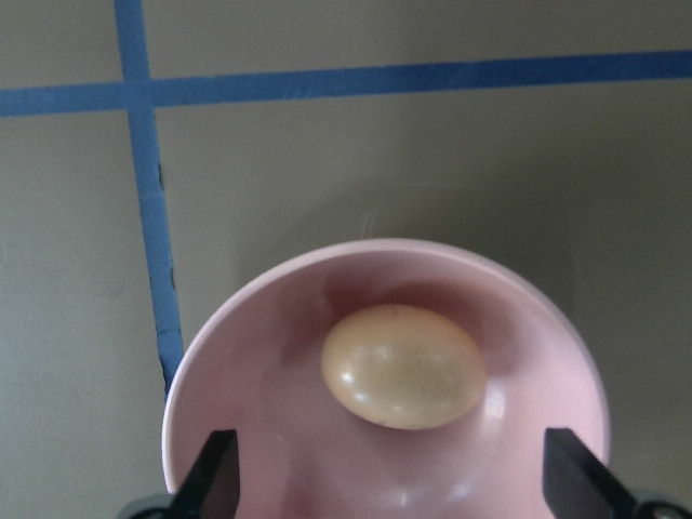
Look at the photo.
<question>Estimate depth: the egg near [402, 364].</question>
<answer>roughly 0.166 m</answer>
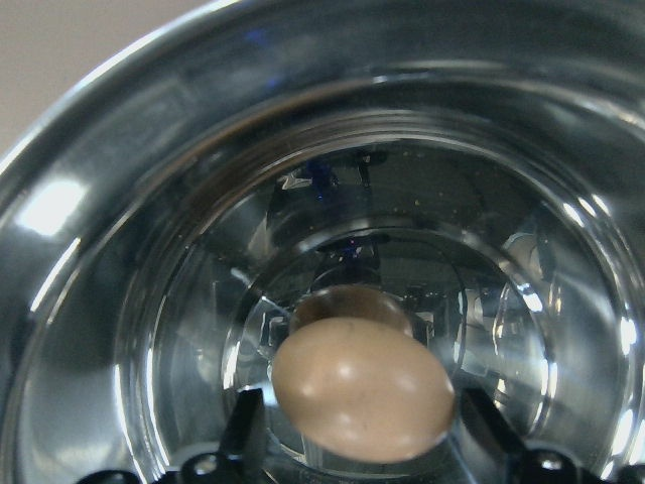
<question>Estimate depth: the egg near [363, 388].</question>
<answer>roughly 0.133 m</answer>
